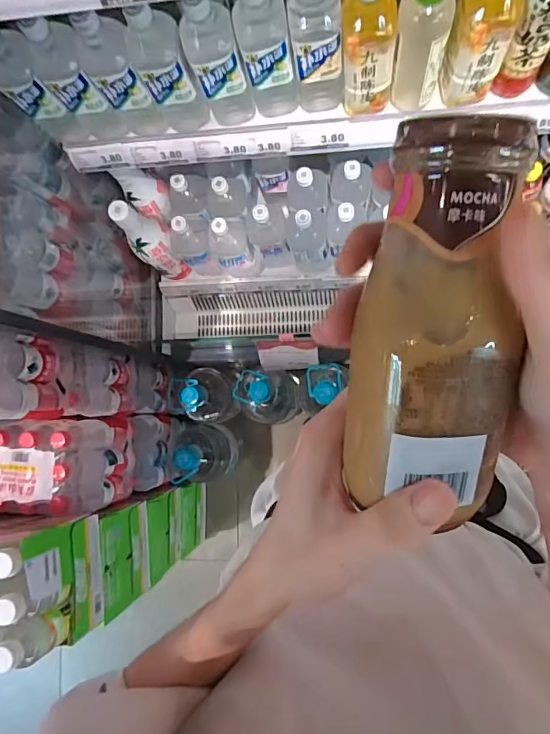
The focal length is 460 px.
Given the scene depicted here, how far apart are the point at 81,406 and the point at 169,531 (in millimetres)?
446

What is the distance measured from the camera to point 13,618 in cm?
66.1

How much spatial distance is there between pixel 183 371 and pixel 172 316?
183 millimetres

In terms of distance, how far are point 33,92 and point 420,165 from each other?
0.69 m

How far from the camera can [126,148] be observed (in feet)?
2.50

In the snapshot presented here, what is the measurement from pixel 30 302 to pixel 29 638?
0.52 meters

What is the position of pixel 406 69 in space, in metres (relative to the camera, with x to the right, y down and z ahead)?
(0.172, -0.387, 0.614)

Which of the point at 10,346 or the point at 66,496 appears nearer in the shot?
the point at 10,346

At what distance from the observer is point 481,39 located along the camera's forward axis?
0.54 metres

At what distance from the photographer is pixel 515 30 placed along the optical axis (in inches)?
21.60

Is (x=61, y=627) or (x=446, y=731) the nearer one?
(x=446, y=731)

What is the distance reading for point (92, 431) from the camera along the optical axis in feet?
3.02

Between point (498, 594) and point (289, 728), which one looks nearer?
point (289, 728)

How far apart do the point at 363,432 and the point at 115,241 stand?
3.065ft

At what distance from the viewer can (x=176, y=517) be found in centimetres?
122.1

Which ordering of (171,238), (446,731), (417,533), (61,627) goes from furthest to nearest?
(171,238) > (61,627) > (446,731) > (417,533)

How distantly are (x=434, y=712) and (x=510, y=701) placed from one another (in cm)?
3.8

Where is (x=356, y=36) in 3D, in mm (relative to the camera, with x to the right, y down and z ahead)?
(96, -383, 551)

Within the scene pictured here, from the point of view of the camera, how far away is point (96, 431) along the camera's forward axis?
924 mm

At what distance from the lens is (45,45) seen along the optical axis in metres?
0.59

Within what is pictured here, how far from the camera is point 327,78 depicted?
0.63 m

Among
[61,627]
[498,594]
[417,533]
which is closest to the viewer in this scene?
[417,533]

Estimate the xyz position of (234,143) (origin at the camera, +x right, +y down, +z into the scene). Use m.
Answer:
(-0.062, -0.344, 0.732)
